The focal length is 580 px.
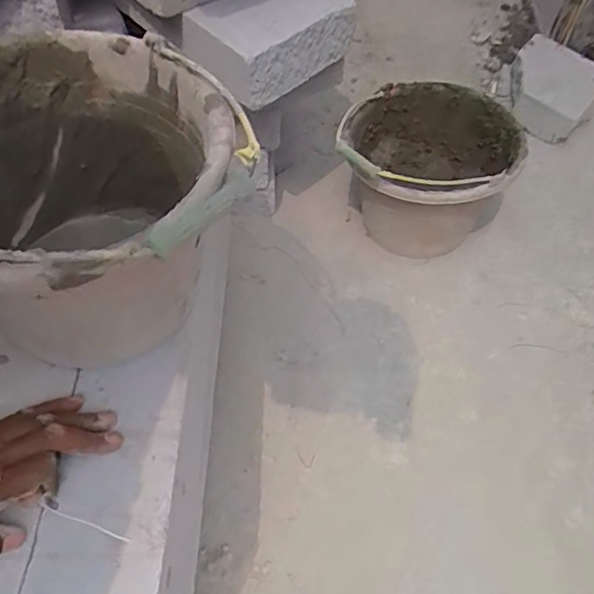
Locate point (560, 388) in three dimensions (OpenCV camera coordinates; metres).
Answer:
(0.374, 0.131, 0.821)

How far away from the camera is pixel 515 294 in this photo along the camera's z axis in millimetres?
907

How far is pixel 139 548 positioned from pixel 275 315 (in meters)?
0.49

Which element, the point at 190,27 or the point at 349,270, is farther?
the point at 349,270

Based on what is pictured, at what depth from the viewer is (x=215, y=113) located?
1.407ft

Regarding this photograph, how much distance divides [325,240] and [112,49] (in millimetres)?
526

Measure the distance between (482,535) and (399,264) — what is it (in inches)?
16.64

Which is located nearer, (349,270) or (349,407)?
(349,407)

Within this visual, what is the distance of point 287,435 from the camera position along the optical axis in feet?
2.57

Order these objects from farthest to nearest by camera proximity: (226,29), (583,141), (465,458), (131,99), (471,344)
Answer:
(583,141) → (471,344) → (465,458) → (226,29) → (131,99)

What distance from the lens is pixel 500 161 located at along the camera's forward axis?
912 millimetres

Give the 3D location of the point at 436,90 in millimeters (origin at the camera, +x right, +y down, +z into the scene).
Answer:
(224, -330, 922)

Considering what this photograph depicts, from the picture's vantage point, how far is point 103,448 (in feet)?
1.54

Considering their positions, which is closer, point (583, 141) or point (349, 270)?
point (349, 270)

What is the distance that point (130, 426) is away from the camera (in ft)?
1.62

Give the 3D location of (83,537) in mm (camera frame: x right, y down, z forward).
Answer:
(-163, 183, 439)

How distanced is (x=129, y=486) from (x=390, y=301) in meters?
0.54

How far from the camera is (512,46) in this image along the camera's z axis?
1.21m

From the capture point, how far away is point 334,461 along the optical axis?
2.516ft

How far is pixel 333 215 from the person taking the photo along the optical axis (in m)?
1.01

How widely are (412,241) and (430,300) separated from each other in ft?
0.35

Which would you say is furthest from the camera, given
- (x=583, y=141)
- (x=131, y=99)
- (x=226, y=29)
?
(x=583, y=141)

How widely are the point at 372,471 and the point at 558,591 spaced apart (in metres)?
0.26
